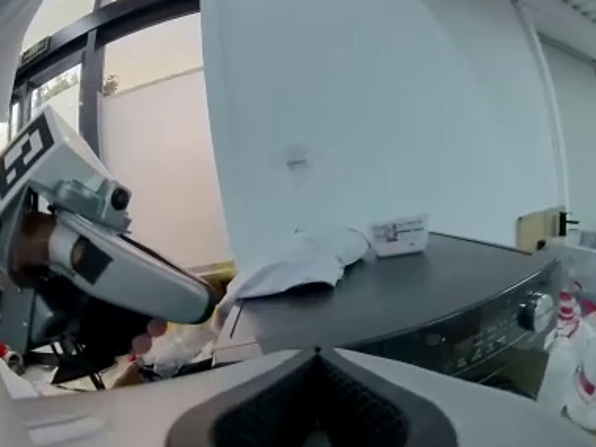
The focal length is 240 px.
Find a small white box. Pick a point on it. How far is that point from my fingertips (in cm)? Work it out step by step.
Where the fingertips would meet: pixel (303, 341), depth: about 10.7 cm
Small white box: pixel (397, 232), depth: about 53.9 cm
Ahead = object depth - fingertip depth = 53.9 - 10.7 = 43.2 cm
Right of the fingertips: about 19.2 cm
Down from the fingertips: about -4.8 cm
Total distance = sqrt(ahead^2 + right^2 + down^2) = sqrt(43.2^2 + 19.2^2 + (-4.8)^2) = 47.5 cm
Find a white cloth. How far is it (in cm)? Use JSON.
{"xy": [297, 262], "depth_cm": 44.0}
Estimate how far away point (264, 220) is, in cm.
106.4
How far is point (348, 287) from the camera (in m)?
0.42
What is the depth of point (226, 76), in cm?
95.4
